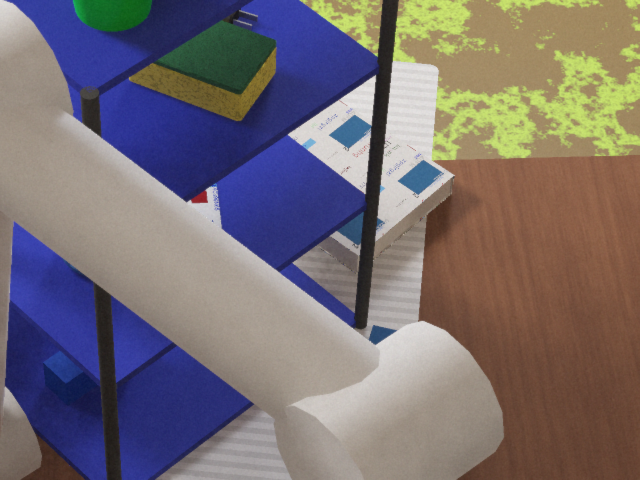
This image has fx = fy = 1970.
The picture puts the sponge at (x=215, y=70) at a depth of 1.64 m.
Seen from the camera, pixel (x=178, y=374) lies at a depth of 1.92 m.
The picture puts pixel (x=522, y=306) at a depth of 2.01 m.
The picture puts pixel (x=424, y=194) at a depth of 2.06 m.
